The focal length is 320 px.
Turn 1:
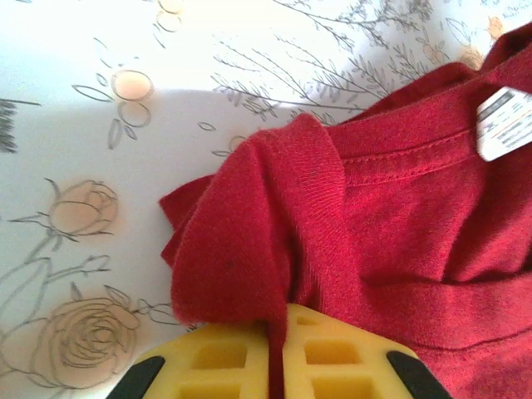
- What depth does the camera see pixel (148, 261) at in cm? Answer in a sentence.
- Pixel (148, 261) sits about 10.7 cm away.
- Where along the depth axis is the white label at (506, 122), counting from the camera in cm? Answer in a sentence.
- Its depth is about 11.0 cm.
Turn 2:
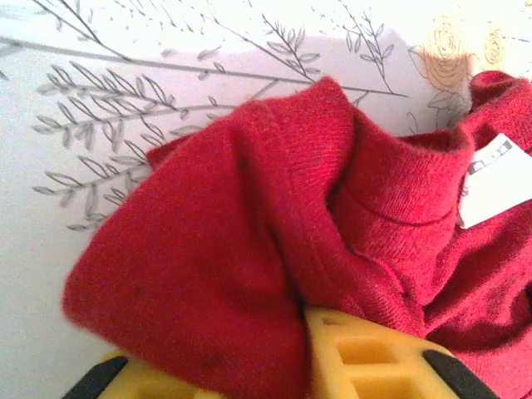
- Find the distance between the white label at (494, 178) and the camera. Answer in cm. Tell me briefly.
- Roughly 10.3 cm.
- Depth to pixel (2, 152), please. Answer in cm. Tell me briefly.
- Around 6.4 cm.
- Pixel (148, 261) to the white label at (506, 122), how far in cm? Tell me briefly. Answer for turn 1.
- Straight line: 13.0 cm.
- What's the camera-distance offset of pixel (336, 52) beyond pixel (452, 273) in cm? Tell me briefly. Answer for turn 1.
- Roughly 3.2 cm farther from the camera.
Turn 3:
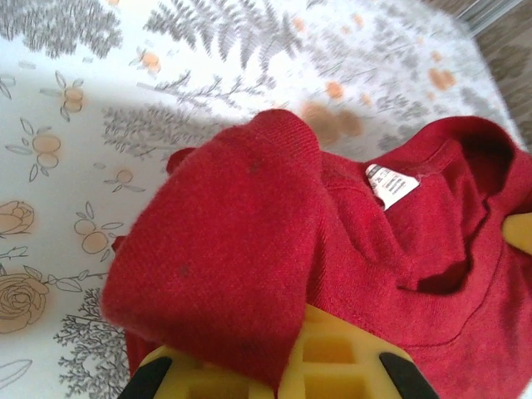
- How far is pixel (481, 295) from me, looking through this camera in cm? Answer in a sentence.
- Pixel (481, 295) sits about 16.5 cm away.
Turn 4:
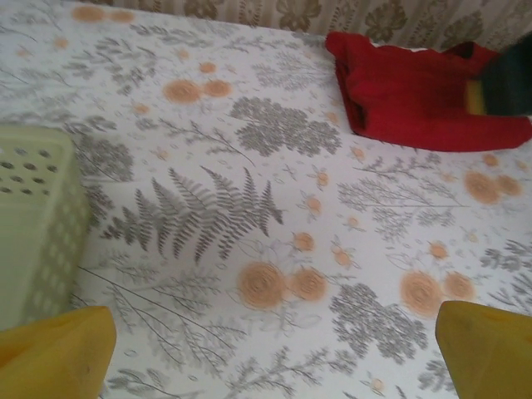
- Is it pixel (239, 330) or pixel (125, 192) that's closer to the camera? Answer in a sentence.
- Pixel (239, 330) is closest.
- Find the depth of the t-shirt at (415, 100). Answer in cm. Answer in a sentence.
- It's roughly 38.3 cm from the lens.
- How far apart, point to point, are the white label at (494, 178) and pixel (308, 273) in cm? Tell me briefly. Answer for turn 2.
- ~7.1 cm
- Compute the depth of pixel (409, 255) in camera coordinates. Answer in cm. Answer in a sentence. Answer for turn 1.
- The depth is 11.9 cm.
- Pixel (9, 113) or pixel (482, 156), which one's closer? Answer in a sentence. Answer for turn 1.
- Pretty sure it's pixel (9, 113).
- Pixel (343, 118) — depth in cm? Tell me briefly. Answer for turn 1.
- Close to 15.4 cm.
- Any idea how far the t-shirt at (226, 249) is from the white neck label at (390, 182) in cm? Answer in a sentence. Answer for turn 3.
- The distance is about 11.2 cm.
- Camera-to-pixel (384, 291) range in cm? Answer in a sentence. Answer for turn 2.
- I'd estimate 8.3 cm.
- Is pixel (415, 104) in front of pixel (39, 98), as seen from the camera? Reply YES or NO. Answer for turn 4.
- NO
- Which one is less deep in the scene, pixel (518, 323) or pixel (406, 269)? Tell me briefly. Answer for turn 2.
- Pixel (406, 269), I think.
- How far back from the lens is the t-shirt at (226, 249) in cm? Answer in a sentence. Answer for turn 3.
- The t-shirt at (226, 249) sits about 6.2 cm away.
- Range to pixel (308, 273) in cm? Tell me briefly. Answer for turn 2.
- 8.0 cm.
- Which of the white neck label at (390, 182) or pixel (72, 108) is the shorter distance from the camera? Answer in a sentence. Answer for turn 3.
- It looks like the white neck label at (390, 182) is nearer.
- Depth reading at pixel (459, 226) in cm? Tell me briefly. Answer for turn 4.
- 34.1 cm or so.
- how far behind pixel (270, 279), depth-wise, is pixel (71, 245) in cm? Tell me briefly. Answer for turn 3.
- Around 10.2 cm, I think.
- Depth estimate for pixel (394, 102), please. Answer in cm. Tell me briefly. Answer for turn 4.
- Estimated at 37.1 cm.
